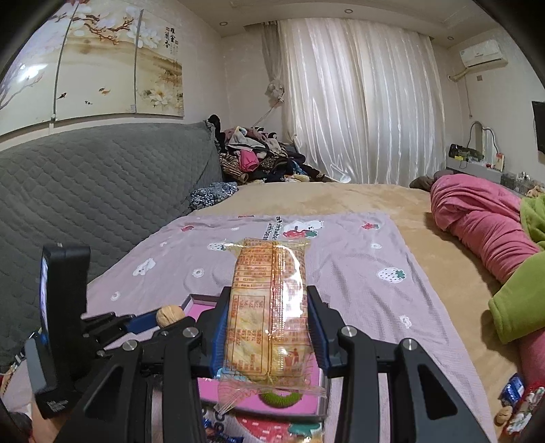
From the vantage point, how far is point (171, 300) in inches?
18.22

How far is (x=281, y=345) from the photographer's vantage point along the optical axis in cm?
8.1

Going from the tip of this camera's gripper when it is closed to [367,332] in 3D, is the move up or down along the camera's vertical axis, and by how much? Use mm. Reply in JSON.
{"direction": "down", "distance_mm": 138}

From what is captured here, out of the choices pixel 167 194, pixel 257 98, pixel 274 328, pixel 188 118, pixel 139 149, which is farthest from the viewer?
pixel 257 98

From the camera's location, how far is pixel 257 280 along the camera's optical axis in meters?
0.103

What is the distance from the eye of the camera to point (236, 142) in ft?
6.038

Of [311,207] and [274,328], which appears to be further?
[311,207]

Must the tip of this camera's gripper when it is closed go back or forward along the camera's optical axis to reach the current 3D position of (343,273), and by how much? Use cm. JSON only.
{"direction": "forward", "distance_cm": 36.1}

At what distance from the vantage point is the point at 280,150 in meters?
1.921

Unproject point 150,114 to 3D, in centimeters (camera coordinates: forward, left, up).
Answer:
(110.1, 84.9, 87.0)

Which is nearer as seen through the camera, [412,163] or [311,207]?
[311,207]

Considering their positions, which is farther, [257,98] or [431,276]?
[257,98]

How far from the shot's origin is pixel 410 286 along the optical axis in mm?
414

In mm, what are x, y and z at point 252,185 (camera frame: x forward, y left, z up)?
(1630, 142, 424)

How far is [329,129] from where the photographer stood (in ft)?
6.925

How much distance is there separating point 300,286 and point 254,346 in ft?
0.123

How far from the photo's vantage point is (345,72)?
70.43 inches

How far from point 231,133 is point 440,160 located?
8.977 feet

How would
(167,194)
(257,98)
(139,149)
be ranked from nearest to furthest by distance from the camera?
(139,149), (167,194), (257,98)

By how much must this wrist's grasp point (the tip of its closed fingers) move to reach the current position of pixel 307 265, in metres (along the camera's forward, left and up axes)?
(0.414, -0.096, -0.035)

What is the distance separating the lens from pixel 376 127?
6.623 feet

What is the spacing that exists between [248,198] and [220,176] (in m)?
0.570

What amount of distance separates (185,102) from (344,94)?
174.2 cm

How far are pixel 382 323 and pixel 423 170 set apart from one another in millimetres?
2765

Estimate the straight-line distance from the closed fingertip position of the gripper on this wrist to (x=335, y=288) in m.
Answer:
0.359

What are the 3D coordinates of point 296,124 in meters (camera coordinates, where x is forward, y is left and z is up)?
(2.198, -0.300, 1.347)

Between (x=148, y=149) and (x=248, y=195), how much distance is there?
0.700m
